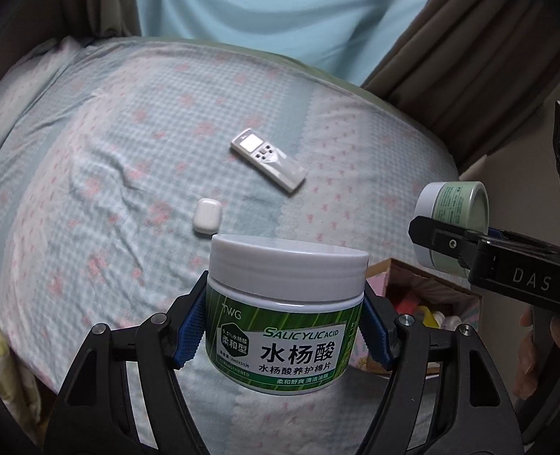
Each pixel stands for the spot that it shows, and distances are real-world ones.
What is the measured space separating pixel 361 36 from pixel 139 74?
2.624ft

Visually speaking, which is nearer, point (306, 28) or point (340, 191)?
point (340, 191)

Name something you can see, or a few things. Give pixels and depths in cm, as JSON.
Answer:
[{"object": "white-lidded jar", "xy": [284, 308], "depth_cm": 7.0}, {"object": "open cardboard box", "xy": [429, 297], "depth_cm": 37.8}]

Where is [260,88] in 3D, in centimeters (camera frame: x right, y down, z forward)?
(-5.1, -35.2, 49.0)

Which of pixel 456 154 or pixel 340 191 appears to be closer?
pixel 340 191

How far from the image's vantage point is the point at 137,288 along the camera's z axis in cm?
29.1

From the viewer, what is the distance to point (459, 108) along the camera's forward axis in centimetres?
55.7

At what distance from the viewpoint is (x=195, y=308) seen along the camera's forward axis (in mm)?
87

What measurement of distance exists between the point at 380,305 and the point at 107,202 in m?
0.431

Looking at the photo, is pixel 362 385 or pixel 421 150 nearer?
pixel 362 385

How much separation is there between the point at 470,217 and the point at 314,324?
0.110 meters

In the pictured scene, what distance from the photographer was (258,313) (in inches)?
2.81

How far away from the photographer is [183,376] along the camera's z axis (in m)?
0.262

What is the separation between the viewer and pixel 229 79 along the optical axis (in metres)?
0.478

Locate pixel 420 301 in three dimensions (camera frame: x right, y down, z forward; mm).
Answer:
(299, 161, 391)

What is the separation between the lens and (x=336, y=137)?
491 millimetres

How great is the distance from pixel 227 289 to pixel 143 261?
30.7cm

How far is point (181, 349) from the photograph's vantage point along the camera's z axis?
2.59 inches
